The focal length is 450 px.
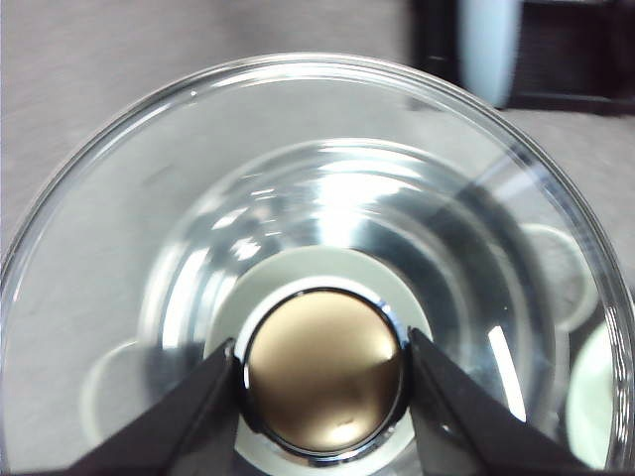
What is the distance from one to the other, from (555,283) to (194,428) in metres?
0.164

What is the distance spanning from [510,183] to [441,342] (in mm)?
79

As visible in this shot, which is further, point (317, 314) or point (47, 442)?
point (47, 442)

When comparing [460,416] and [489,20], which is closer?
[460,416]

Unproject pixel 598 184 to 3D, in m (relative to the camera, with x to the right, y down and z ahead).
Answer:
(0.258, -0.050, 0.435)

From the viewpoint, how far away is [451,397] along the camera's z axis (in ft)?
0.298

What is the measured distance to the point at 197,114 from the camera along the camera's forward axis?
0.182 m

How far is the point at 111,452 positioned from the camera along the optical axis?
2.99 inches

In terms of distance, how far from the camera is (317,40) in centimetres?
45.1

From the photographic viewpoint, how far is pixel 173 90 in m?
0.175

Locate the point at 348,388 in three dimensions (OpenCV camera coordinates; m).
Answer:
(0.005, 0.037, 0.111)

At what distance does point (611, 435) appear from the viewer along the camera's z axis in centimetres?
17.3

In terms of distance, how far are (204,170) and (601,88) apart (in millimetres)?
420

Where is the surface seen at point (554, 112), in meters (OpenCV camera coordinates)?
(0.221, -0.123, 0.448)

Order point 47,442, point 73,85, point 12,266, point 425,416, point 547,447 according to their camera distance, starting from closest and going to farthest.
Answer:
point 547,447
point 425,416
point 12,266
point 47,442
point 73,85

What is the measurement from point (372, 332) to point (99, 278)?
1.052ft

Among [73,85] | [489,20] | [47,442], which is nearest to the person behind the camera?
[489,20]

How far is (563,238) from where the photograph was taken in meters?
0.187

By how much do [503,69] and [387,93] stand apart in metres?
0.204

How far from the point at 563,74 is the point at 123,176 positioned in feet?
1.426

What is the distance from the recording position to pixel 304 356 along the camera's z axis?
11.2 cm

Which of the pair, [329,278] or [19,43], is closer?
[329,278]

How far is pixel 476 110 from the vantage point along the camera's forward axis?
0.602ft
